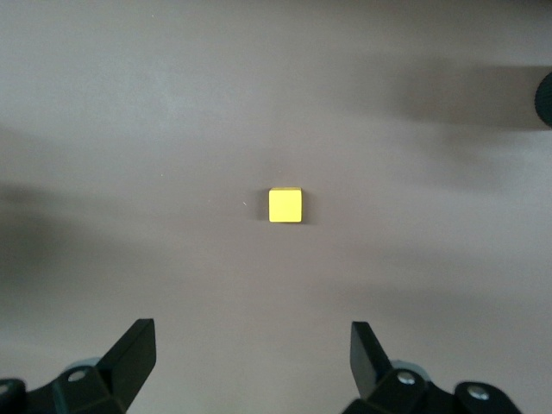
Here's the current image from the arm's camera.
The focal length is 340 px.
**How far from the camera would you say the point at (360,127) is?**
About 53.4 centimetres

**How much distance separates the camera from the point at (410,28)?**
About 50.7 centimetres

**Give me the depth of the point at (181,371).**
About 62.0 centimetres

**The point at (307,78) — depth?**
About 52.7 centimetres

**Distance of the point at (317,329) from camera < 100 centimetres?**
Yes

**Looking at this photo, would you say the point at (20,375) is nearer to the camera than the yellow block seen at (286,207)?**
No

